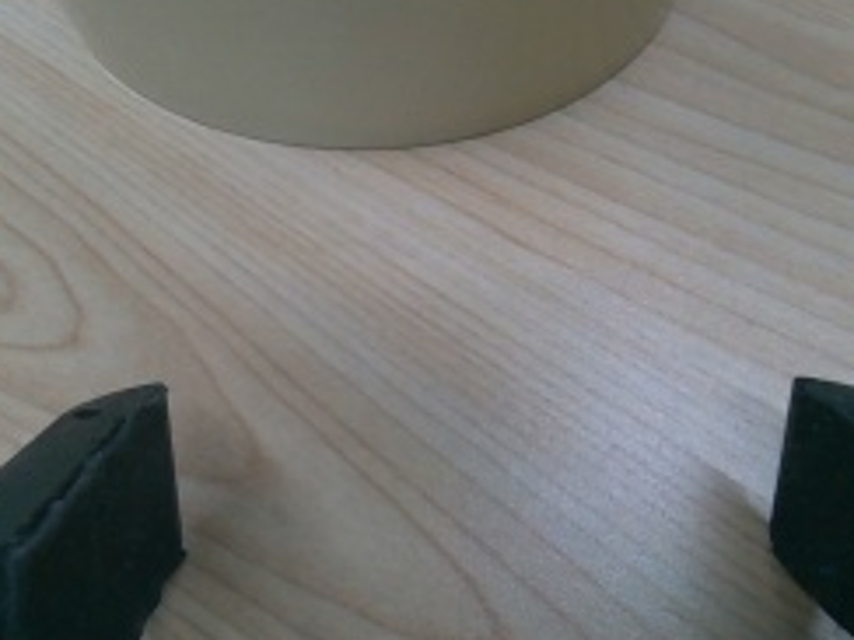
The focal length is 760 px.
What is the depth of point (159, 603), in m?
0.098
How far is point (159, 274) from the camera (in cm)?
12.2
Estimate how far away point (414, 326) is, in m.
0.117
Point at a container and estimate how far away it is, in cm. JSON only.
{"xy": [372, 36], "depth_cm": 11.5}
